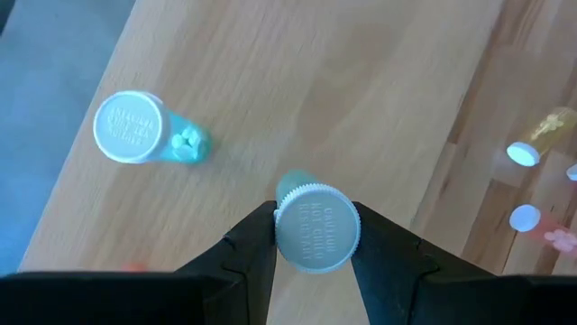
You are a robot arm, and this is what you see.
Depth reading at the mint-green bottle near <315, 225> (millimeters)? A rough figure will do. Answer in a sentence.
In camera coordinates, the mint-green bottle near <315, 225> has a depth of 88 millimetres.
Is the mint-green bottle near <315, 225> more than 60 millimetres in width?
no
